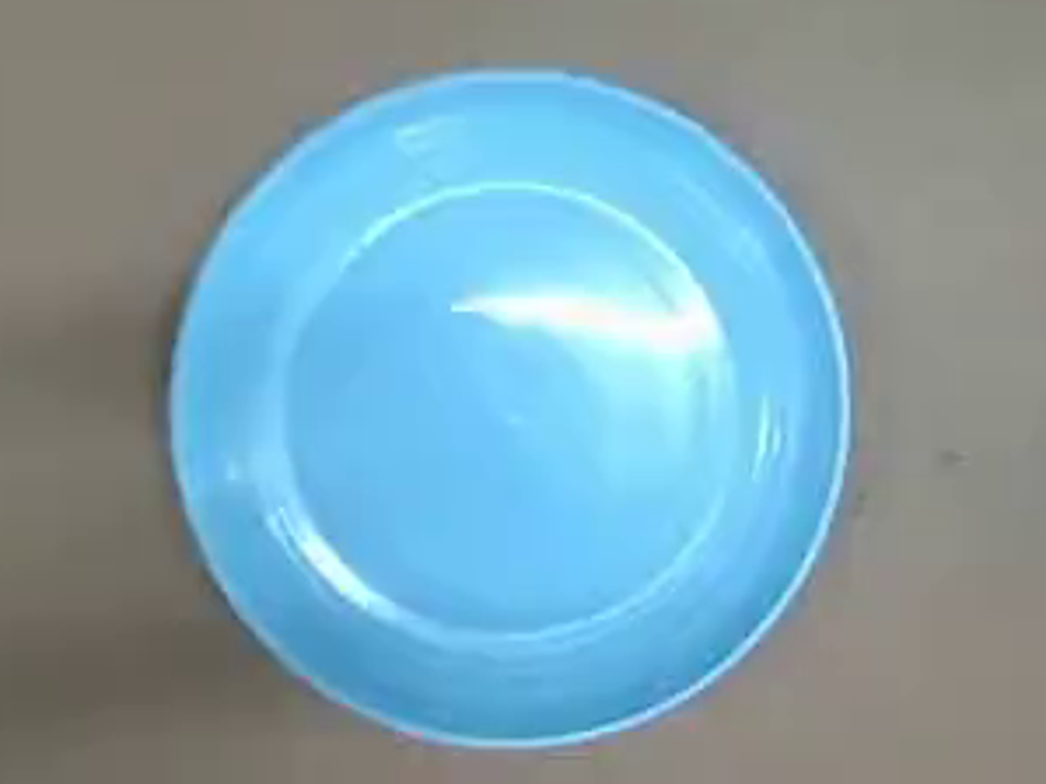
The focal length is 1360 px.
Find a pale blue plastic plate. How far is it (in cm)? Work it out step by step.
Location: (512, 393)
Edges: (173, 407), (848, 407)
Size in pixels = 848 - 173 = 675 px
Real size ≈ 19.6 cm
Distance from the camera = focal length × real size / size in pixels = 1360 × 19.6 / 675 = 39.5 cm
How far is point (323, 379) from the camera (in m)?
0.40
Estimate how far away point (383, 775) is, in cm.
42.9
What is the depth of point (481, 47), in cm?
39.6
